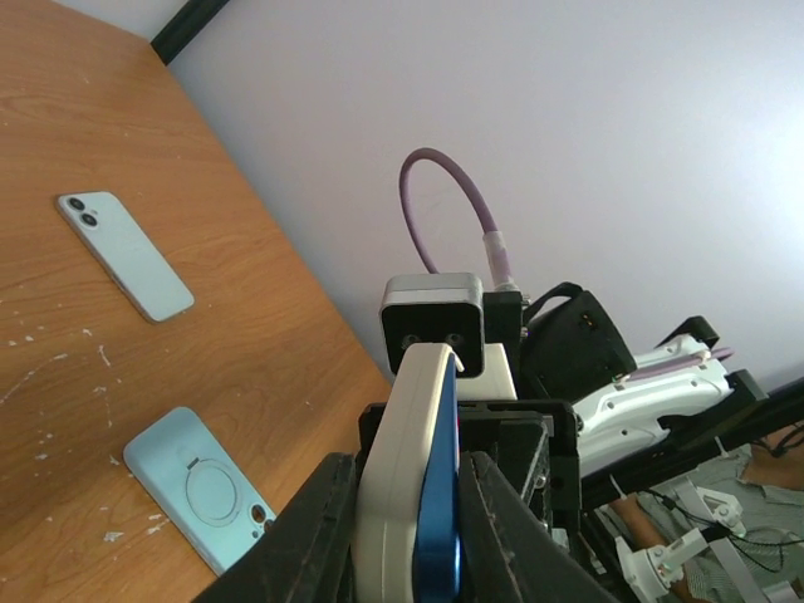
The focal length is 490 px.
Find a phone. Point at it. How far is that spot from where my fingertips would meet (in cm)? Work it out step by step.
Where the fingertips would meet: pixel (404, 483), depth ~ 9.5 cm
Phone: pixel (104, 225), depth ~ 47.5 cm
Forward = object depth - fingertip depth = 47.5 - 9.5 = 38.0 cm
Right of the fingertips ~ -28.7 cm
Down from the fingertips ~ -11.0 cm
Straight-line distance = sqrt(forward**2 + right**2 + down**2) = sqrt(38.0**2 + (-28.7)**2 + (-11.0)**2) = 48.9 cm
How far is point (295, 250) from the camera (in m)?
0.847
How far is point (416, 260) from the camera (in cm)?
80.0
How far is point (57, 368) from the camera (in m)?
0.364
